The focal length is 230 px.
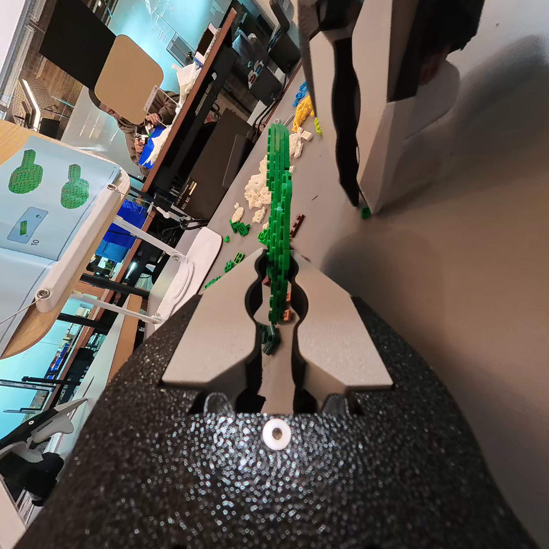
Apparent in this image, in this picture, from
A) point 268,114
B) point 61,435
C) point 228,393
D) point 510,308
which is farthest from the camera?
point 61,435

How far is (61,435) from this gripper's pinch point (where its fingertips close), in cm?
70.6

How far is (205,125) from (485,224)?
6.386ft

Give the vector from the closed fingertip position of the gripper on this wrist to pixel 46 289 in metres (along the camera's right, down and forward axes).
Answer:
(-0.271, 0.033, 0.121)

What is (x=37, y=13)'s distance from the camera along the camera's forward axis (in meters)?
2.382

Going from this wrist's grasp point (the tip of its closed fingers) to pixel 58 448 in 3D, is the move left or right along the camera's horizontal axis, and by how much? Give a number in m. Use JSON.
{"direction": "left", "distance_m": 0.456}

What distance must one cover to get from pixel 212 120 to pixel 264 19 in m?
2.676

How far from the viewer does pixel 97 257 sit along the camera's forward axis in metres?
2.723

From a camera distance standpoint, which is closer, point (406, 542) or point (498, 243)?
point (406, 542)

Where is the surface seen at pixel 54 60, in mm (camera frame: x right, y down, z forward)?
(-977, -950, 1023)

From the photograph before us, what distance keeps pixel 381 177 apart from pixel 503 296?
0.271 feet

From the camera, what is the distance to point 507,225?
0.101 metres

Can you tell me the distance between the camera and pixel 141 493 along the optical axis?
4.1 cm

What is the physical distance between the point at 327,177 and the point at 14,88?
420.1 centimetres

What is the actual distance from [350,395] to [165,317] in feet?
1.402

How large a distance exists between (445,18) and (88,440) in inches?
7.36

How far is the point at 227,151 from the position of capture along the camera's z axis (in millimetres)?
537

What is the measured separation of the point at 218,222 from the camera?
1.417 ft

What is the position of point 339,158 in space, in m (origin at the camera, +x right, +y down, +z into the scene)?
(0.043, -0.077, 0.153)

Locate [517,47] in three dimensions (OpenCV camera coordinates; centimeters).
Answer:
(13.6, -12.6, 12.8)

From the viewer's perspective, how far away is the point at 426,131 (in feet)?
0.505

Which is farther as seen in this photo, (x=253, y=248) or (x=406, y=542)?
(x=253, y=248)

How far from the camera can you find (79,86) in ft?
9.312

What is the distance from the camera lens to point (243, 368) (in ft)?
0.226

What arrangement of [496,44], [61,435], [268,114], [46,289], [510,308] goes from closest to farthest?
[510,308]
[496,44]
[46,289]
[268,114]
[61,435]

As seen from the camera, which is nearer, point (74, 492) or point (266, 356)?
point (74, 492)

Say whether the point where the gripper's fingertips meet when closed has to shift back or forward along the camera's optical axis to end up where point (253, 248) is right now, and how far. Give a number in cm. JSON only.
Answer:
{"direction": "forward", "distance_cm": 12.7}
